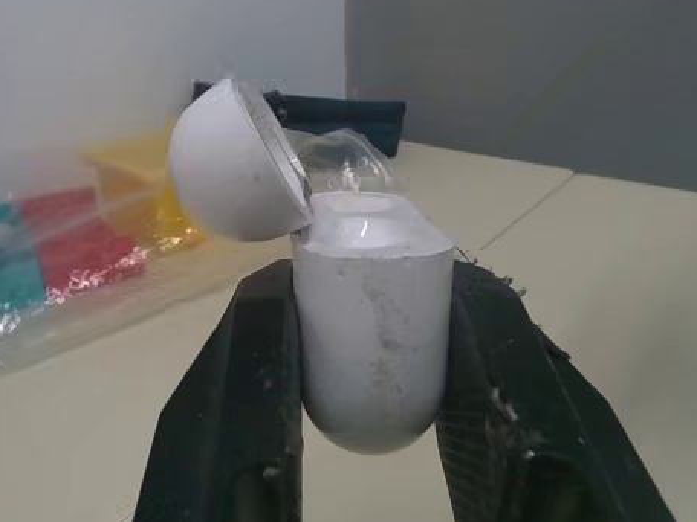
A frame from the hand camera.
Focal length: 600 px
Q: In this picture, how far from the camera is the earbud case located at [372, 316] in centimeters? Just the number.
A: 7.0
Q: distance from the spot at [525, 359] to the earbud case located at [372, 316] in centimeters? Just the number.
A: 1.7
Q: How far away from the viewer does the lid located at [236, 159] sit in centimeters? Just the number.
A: 7.0
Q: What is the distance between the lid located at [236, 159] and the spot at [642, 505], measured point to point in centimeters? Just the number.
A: 5.5
